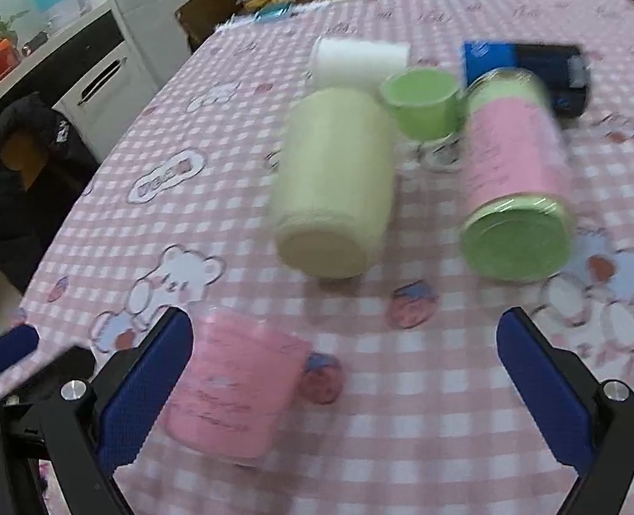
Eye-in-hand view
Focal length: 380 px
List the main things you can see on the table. pink cup, cream container, pink-and-green can, small green cup, white cylinder, blue-and-black can-like object, patterned tablecloth
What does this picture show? A gripper with blue-padded fingers reaches over a table covered in a pink-and-white checked cloth with cartoon designs, where several cups and containers are lying or standing.
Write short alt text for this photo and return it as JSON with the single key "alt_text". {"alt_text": "Robot gripper fingers above a checked tablecloth with several colorful cups and containers"}
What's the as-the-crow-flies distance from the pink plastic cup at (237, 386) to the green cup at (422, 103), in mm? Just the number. 229
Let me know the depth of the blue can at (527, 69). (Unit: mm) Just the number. 233
